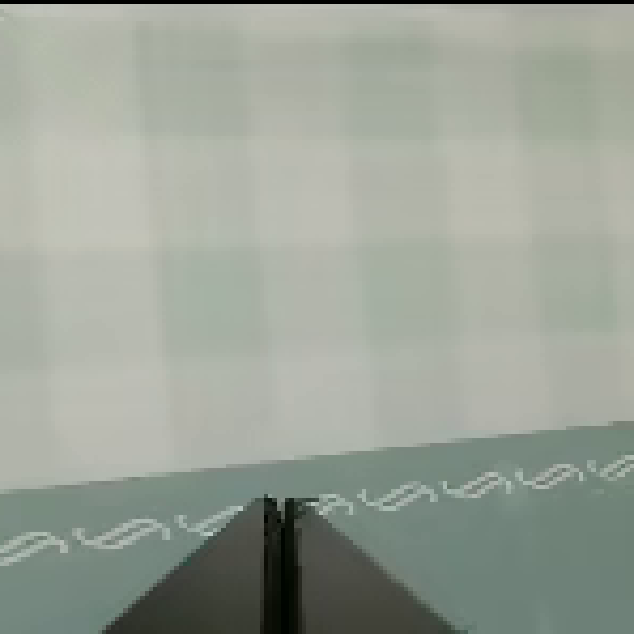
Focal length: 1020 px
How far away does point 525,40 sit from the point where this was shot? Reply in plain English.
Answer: Point 525,40 sits 42.0 cm from the camera.
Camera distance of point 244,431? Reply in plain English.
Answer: The picture puts point 244,431 at a depth of 35.2 cm.
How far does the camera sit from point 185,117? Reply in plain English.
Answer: By my estimate, point 185,117 is 35.6 cm from the camera.
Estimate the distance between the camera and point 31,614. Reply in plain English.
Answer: From where the picture was taken, point 31,614 is about 31.7 cm away.
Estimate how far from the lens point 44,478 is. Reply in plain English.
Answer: From the lens, point 44,478 is about 32.3 cm away.
